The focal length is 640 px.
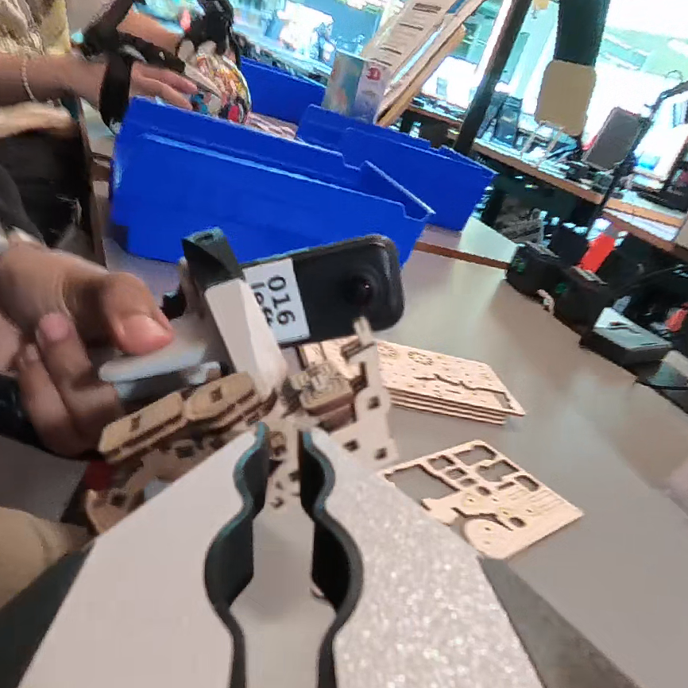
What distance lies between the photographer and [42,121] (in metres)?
1.108

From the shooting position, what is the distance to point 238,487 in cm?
10.6

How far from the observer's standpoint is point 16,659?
0.218ft

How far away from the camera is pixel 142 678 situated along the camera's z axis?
6.5 cm

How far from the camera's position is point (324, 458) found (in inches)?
4.61

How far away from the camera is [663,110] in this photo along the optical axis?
8.064ft
